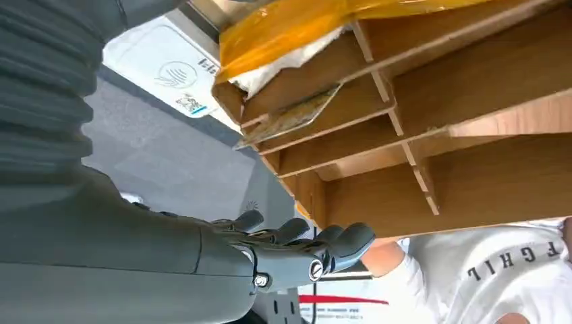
Query: Could you estimate how much farther the contactless symbol located at 169,74 is from the camera than the box located at 471,87?
a: 7.3cm b: 20.2cm c: 12.2cm
Result: a: 7.3cm
Query: Depth check: which is nearer the camera, the surface at 114,59 or the surface at 485,299?
a: the surface at 485,299 b: the surface at 114,59
Result: b: the surface at 114,59
Query: Give me the depth of the surface at 176,93.
a: 26.4cm b: 9.4cm c: 15.7cm d: 5.6cm
Result: a: 26.4cm
Query: How far is the surface at 446,134 from me, looking through this camera?
a: 13.8cm b: 22.2cm c: 8.6cm
Result: b: 22.2cm
